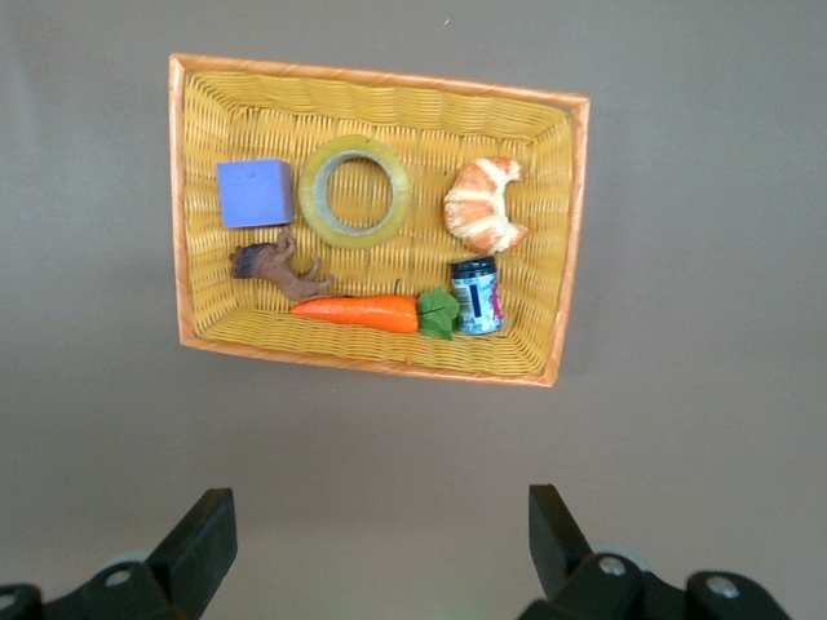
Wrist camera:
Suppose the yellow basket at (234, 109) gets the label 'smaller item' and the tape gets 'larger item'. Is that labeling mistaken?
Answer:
yes
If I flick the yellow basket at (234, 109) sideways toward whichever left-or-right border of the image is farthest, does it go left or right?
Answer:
right
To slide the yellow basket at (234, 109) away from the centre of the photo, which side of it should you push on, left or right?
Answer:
right
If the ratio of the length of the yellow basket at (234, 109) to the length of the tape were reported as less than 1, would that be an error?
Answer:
yes
